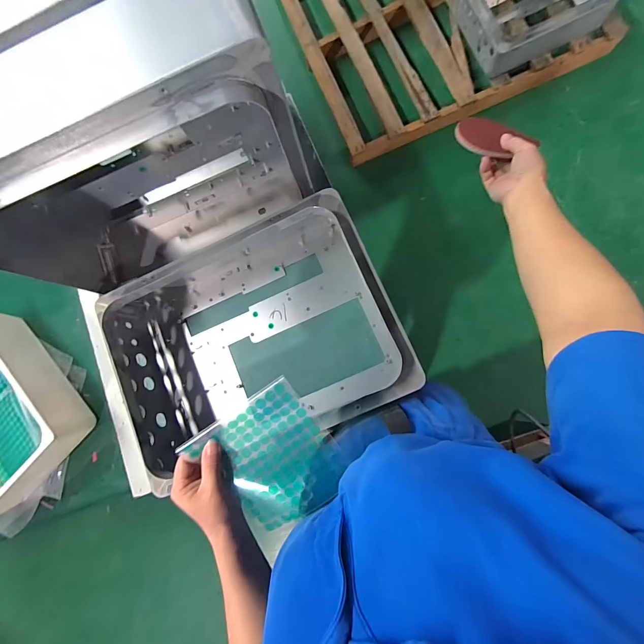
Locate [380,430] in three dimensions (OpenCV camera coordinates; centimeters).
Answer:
(7.9, 14.6, 42.1)

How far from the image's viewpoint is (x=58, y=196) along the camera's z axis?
21.03 inches

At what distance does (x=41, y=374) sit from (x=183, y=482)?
1.477ft

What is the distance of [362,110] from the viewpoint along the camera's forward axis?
4.628ft

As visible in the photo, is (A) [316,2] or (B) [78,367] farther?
(A) [316,2]

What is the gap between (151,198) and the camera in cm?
67.2

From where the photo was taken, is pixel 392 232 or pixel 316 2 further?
pixel 316 2

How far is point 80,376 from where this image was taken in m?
0.647

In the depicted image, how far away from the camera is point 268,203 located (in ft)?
2.086

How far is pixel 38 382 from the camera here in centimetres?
56.2

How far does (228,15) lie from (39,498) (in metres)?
0.863

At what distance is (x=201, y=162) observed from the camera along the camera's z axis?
1.758 feet

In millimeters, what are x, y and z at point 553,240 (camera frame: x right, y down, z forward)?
(252, -88, 340)

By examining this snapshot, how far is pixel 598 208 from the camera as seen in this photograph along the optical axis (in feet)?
3.730

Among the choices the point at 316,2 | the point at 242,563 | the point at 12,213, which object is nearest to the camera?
the point at 242,563

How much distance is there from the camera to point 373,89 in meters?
1.314

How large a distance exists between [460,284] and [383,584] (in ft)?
4.138

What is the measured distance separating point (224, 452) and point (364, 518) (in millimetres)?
181

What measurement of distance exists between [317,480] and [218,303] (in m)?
0.397

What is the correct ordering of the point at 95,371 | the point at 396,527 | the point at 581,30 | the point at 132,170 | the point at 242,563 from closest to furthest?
the point at 396,527, the point at 242,563, the point at 132,170, the point at 95,371, the point at 581,30

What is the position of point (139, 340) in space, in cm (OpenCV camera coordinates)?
(-35.3, 3.6, 60.5)

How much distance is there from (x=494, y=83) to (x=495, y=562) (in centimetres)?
162.2

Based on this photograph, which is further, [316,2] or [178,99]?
[316,2]
